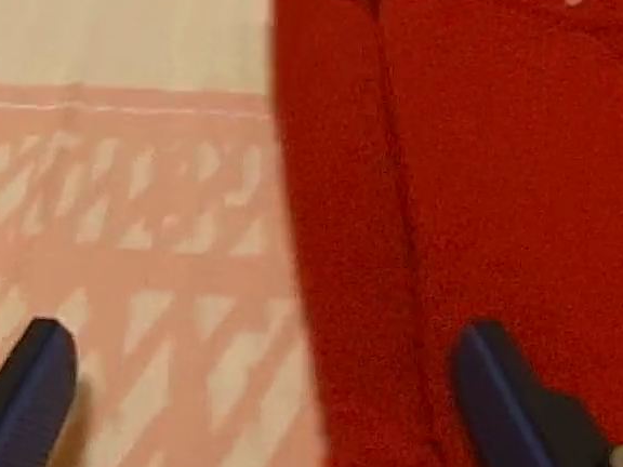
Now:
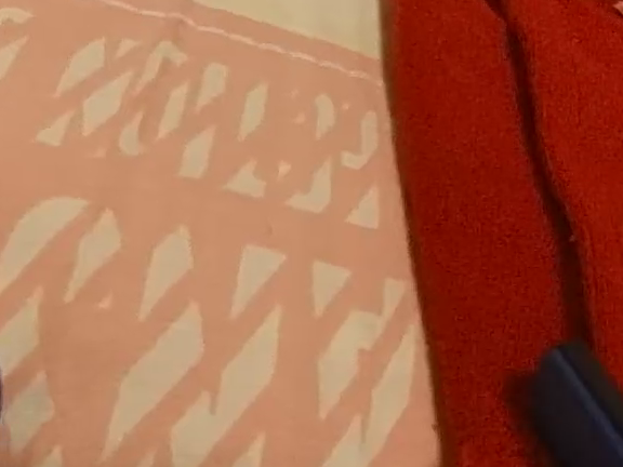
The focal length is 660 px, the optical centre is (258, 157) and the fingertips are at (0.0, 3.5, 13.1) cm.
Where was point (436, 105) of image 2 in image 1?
[309, 126]
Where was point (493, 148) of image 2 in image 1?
[367, 155]
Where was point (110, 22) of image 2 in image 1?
[14, 123]
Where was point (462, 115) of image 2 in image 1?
[334, 129]
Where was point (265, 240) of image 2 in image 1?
[154, 284]
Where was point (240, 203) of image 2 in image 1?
[131, 257]
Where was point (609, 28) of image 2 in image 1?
[500, 0]
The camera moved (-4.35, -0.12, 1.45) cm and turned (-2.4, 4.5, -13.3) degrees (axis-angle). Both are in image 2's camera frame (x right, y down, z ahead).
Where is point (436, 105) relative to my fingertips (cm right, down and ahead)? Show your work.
In image 1: (309, 126)
Lens distortion: small
With the camera's turn undone = (309, 126) rotated by (2.4, -4.5, 13.3) degrees = (267, 105)
Parallax in x = 267 − 436 = -169 px
Pixels from centre = 267 − 258 = 9 px
Depth = (focal length × move right − pixels from centre × move ahead) / parallax = (660 × (-4.35) − 9 × 1.45) / (-169) = (-2871 − 13.05) / (-169) = -2884.05 / (-169) = 17.1 cm
Right of the camera = (x − centre x) × depth / focal length = (436 − 258) × 17.1 / 660 = 4.6 cm
Down from the camera = (y − centre y) × depth / focal length = (105 − 157) × 17.1 / 660 = -1.3 cm
From the fingertips = (right, down, depth) − fingertips = (4.6, -1.3, 17.1) − (0.0, 3.5, 13.1) = (4.6, -4.8, 4.0) cm
Between the fingers? no
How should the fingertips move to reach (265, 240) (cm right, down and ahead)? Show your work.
In image 1: (154, 284)
Lens distortion: small
With the camera's turn undone = (154, 284) rotated by (2.4, -4.5, 13.3) degrees = (78, 224)
Parallax in x = 78 − 265 = -187 px
Pixels from centre = 78 − 258 = -180 px
Depth = (focal length × move right − pixels from centre × move ahead) / parallax = (660 × (-4.35) − (-180) × 1.45) / (-187) = (-2871 − (-261)) / (-187) = -2610 / (-187) = 14.0 cm
Right of the camera = (x − centre x) × depth / focal length = (265 − 258) × 14.0 / 660 = 0.1 cm
Down from the camera = (y − centre y) × depth / focal length = (240 − 157) × 14.0 / 660 = 1.8 cm
From the fingertips = (right, down, depth) − fingertips = (0.1, 1.8, 14.0) − (0.0, 3.5, 13.1) = (0.1, -1.7, 0.9) cm
Between the fingers? maybe
